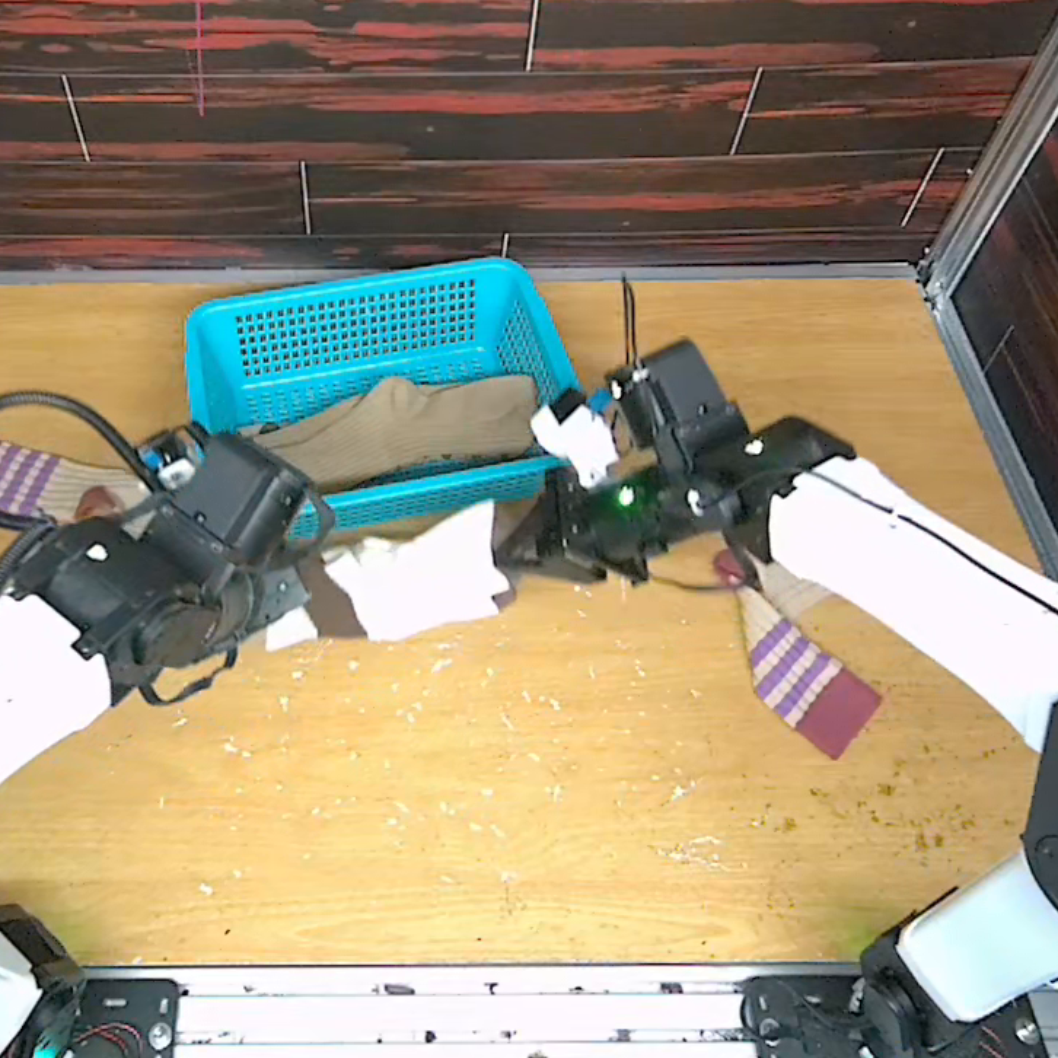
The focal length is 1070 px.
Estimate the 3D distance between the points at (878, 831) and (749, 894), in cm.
12.3
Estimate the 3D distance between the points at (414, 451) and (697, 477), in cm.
44.8
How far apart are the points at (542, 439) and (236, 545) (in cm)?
31.0
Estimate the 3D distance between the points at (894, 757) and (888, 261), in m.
0.620
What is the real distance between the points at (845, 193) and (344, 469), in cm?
63.2
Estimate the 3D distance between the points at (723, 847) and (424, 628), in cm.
29.1
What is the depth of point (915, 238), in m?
1.235
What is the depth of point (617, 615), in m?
0.967
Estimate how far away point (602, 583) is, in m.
0.776
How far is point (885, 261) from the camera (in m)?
1.270
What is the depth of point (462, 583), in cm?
85.7
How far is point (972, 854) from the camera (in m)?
0.840
